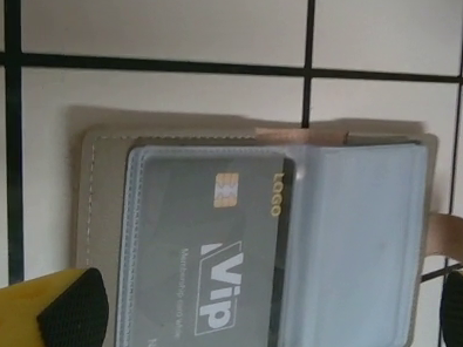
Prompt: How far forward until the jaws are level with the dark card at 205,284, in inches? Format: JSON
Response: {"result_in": 1.7}

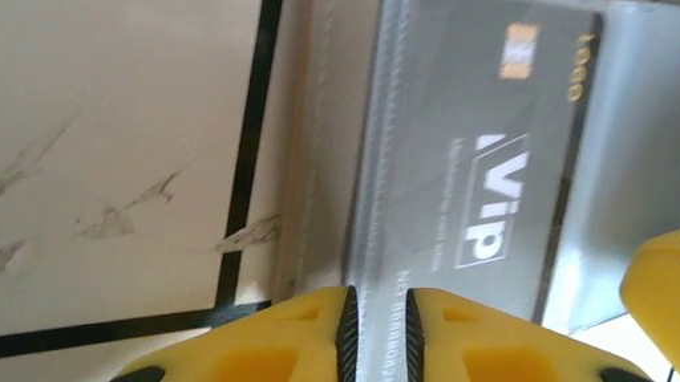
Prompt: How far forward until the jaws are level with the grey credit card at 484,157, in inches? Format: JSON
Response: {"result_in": 1.1}

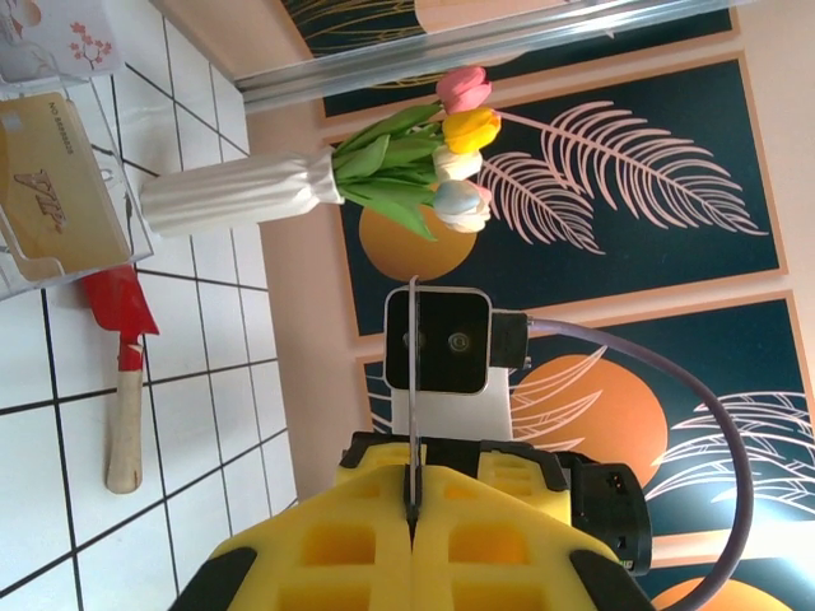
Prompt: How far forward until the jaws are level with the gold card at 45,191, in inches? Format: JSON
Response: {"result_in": 7.4}

